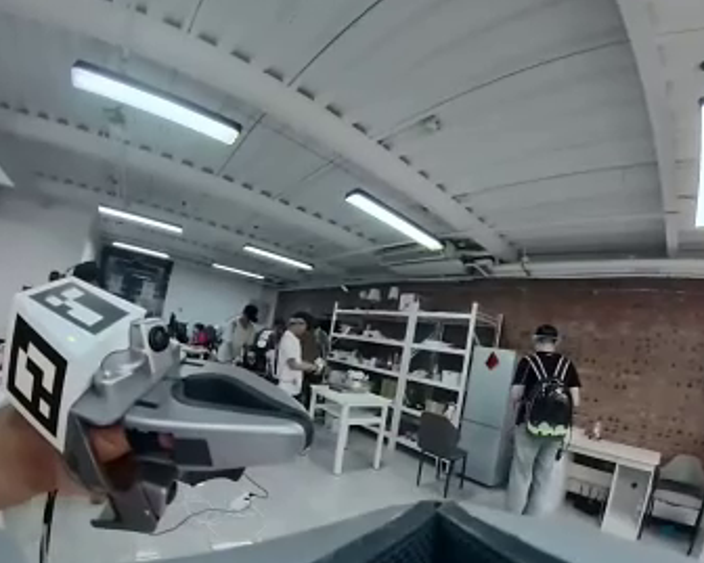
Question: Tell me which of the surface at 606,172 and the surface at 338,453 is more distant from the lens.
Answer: The surface at 338,453

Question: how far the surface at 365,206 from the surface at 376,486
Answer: 2.66 m

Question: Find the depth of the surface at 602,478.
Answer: 2.07 m

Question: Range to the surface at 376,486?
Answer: 2.65 m

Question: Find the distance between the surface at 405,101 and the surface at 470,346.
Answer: 2.56 m

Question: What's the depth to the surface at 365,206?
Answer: 2.92 m

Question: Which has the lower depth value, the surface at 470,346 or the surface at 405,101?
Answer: The surface at 405,101

